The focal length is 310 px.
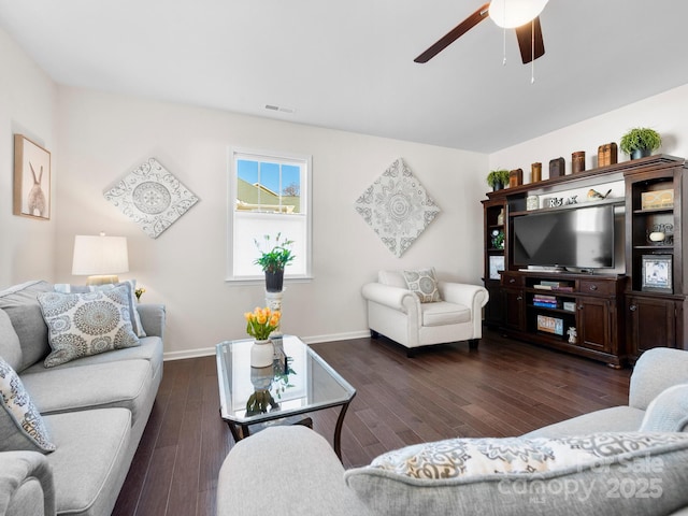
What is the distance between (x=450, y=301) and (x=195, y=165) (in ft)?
10.7

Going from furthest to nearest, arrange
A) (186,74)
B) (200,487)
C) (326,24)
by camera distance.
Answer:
(186,74) > (326,24) > (200,487)

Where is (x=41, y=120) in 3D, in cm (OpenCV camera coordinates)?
(-251, -113, 260)

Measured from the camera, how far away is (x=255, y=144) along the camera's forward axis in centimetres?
352

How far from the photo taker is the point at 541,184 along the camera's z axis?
3711 millimetres

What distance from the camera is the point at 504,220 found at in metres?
4.14

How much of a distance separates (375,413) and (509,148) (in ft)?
13.6

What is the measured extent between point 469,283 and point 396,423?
3191 mm

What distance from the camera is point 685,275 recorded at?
8.71 feet

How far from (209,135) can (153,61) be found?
88cm

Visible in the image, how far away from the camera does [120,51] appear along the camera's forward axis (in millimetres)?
2369

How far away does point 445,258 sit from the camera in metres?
4.52

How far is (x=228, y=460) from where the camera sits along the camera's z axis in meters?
0.75

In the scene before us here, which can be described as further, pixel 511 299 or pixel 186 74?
pixel 511 299

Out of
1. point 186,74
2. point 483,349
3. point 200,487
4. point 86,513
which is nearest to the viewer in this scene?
point 86,513

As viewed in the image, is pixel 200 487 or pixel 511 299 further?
pixel 511 299

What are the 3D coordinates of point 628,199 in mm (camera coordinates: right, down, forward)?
(2687, -554, 2963)

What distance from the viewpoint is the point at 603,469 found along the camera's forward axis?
425mm

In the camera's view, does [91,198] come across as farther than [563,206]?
No

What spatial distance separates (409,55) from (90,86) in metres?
2.87

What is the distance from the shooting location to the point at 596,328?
3066mm

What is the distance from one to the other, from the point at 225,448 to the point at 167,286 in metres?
1.96

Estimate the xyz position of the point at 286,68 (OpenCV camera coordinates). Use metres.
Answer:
(-0.48, -1.57, 2.60)
